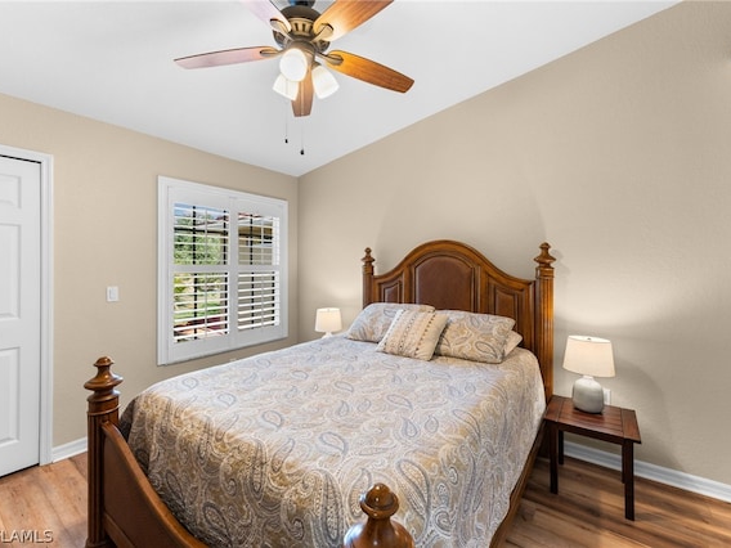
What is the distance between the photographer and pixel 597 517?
194 cm

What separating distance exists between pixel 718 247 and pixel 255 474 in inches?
109

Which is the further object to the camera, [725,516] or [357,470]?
[725,516]

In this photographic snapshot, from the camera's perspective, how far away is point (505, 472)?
161 centimetres

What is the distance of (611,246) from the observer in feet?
7.99

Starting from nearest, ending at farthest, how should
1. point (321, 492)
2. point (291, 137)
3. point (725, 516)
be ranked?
point (321, 492), point (725, 516), point (291, 137)

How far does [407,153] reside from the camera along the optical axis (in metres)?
3.41

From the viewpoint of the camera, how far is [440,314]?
2646mm

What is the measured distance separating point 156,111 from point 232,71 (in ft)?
2.41

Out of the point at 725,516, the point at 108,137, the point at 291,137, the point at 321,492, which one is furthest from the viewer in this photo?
the point at 291,137

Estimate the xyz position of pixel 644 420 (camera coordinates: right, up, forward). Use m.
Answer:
(1.85, -0.97, 2.33)

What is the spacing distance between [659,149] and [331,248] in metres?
2.90

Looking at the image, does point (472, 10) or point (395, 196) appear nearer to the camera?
point (472, 10)

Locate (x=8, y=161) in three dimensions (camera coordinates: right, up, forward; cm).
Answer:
(-229, 72, 236)

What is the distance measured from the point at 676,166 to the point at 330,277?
9.98 ft

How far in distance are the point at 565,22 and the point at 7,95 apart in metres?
3.61

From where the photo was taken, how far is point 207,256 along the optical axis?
3.38 m

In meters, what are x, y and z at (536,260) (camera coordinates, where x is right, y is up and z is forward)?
(1.24, 0.10, 2.58)

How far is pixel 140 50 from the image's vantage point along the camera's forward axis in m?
2.14

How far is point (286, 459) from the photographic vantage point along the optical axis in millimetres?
1133

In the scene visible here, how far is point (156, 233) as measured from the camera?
3.04m

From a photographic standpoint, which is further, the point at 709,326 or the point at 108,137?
the point at 108,137

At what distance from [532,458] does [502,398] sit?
795mm
